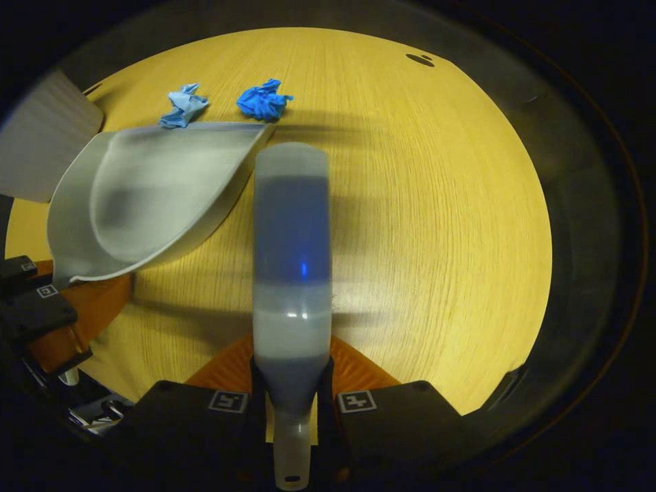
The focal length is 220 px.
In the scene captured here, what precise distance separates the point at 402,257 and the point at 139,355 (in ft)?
0.791

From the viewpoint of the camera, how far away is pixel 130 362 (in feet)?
0.368

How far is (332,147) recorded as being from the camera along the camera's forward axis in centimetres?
15.7

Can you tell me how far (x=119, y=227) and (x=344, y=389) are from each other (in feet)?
0.665

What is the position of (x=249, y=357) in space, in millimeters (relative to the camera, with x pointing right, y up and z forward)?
(-40, -70, 100)

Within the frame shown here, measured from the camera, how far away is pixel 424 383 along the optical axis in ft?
0.243

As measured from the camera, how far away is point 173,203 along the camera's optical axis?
127mm

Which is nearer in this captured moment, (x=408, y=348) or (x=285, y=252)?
(x=285, y=252)

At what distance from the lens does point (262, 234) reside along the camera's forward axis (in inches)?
3.86

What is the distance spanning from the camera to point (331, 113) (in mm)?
161

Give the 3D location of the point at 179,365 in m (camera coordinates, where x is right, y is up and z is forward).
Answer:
(-0.114, -0.111, 0.121)

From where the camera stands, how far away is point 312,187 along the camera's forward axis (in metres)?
0.101

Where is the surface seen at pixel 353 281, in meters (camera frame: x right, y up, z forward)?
(0.018, -0.027, 0.145)

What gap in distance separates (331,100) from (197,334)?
0.254m

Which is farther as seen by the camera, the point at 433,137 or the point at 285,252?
the point at 433,137

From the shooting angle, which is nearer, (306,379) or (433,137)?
(306,379)

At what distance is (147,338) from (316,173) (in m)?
0.191

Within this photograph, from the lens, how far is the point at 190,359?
0.124 metres

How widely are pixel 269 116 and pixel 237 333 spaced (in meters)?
0.189

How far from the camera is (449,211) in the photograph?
163 mm

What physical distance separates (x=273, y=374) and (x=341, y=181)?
14.6 centimetres
